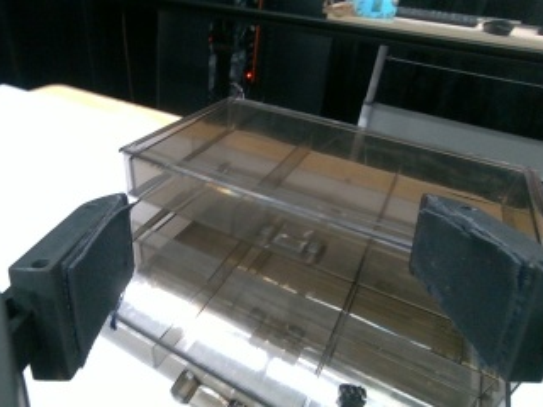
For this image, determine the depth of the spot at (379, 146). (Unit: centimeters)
It's roughly 26.1cm from the lens.
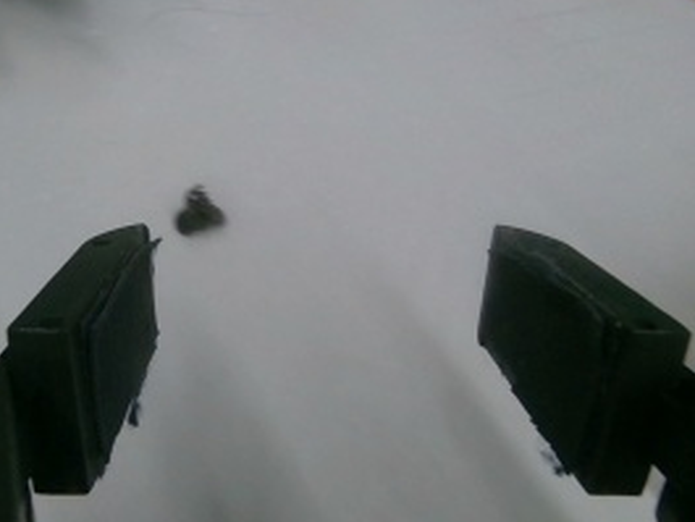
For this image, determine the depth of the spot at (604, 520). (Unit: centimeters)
It's roughly 15.4cm from the lens.
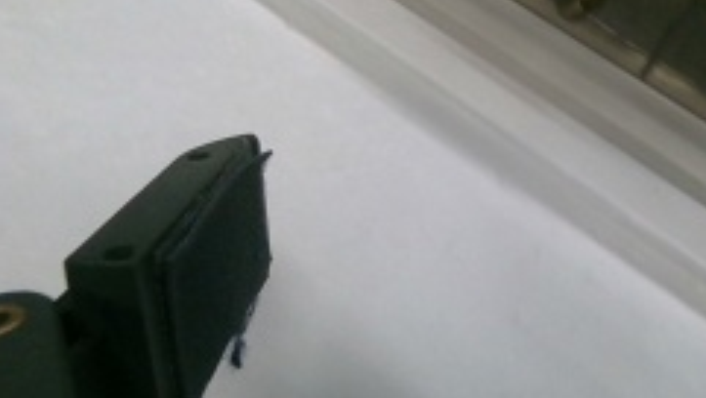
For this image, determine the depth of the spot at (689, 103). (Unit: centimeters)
It's roughly 15.4cm from the lens.
